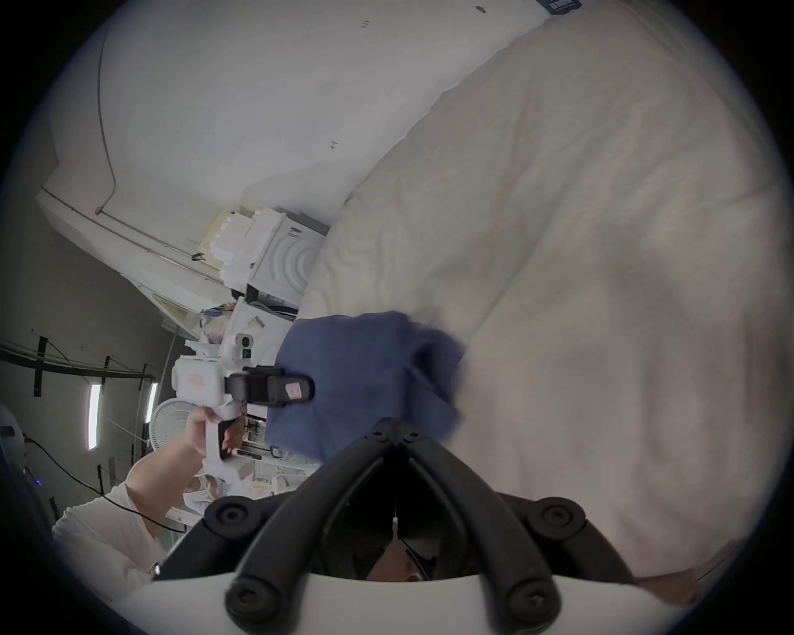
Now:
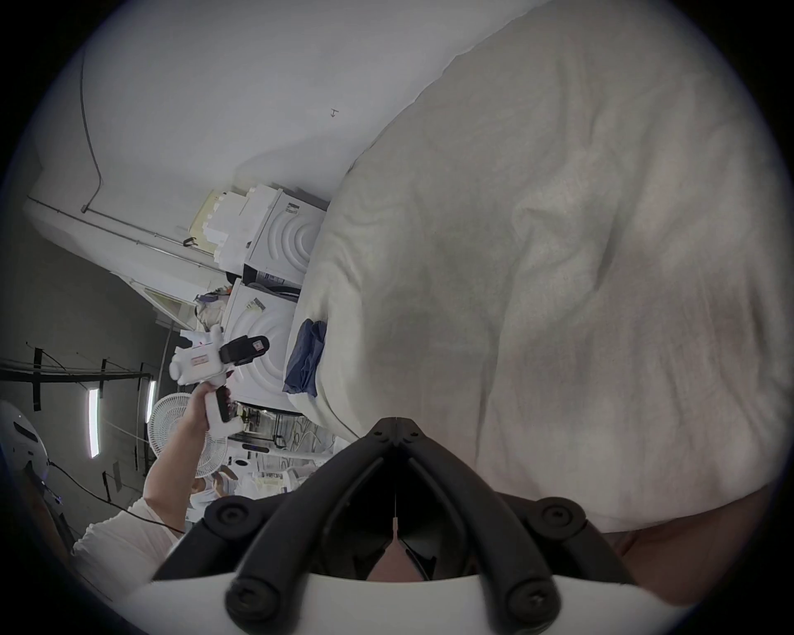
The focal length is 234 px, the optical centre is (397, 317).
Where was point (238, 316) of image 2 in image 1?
[239, 332]
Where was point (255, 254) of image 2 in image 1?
[258, 275]
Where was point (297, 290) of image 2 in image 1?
[295, 311]
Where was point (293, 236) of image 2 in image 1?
[294, 259]
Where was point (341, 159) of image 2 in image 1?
[341, 187]
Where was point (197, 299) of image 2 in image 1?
[203, 313]
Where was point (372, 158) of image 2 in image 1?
[363, 192]
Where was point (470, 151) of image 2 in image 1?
[419, 208]
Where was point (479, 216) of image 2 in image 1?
[410, 275]
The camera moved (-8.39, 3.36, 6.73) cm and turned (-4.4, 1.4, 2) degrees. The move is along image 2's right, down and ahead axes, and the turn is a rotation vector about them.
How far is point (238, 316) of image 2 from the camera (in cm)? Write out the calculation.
In image 1: (239, 332)
Lens distortion: too large to triangulate
Depth by eye ≈ 96.8 cm
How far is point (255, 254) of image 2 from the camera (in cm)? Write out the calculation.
In image 1: (258, 275)
Lens distortion: too large to triangulate
Depth by eye ≈ 106.8 cm
